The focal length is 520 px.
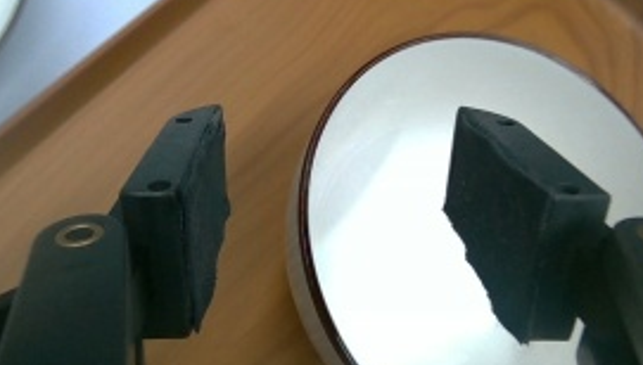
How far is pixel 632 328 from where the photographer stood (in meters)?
0.07

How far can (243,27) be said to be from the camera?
0.683ft

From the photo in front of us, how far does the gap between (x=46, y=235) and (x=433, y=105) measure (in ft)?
0.39

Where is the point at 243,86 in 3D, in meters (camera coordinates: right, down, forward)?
(-0.031, -0.037, 0.199)

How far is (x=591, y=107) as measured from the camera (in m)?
0.16

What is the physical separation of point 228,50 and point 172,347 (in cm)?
11.3

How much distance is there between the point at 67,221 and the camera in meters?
0.08

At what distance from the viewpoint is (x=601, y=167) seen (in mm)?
165

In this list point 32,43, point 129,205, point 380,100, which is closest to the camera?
point 129,205

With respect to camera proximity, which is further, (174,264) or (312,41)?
(312,41)

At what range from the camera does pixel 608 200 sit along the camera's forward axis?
0.08 metres

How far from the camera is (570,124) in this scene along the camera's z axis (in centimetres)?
16.4

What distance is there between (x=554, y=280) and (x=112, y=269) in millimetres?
69

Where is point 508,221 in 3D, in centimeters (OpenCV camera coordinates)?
(3.4, 0.7, 9.4)

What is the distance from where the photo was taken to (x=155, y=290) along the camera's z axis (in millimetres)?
83

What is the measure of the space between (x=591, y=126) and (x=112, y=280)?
0.496ft

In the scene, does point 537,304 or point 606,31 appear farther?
point 606,31
